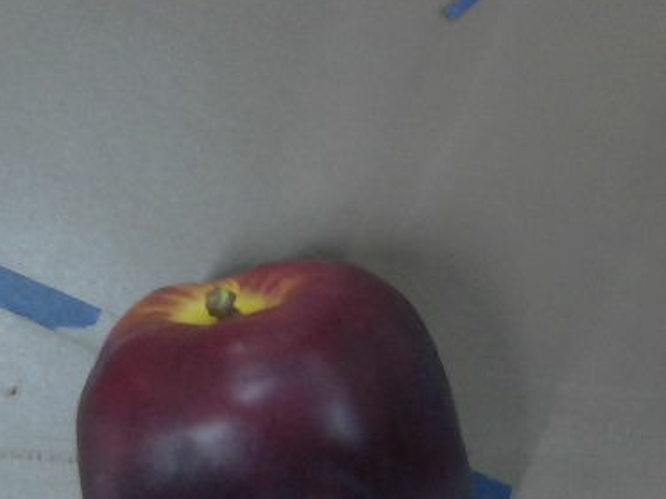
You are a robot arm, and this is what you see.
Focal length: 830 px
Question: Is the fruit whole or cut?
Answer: It looks whole, though part is out of view

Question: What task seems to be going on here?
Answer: Possibly picking up or placing a fruit

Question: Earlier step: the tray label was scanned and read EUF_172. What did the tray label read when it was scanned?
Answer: EUF_172

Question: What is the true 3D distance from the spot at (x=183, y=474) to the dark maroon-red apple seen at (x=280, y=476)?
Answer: Roughly 17 mm.

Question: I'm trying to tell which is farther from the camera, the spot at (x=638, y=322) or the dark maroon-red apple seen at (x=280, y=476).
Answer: The spot at (x=638, y=322).

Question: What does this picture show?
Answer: A dark red fruit that looks like an apple, with yellow around its stem, sits on a plain greyish surface marked with pieces of blue tape.

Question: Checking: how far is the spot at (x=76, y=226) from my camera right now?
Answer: Roughly 198 mm.

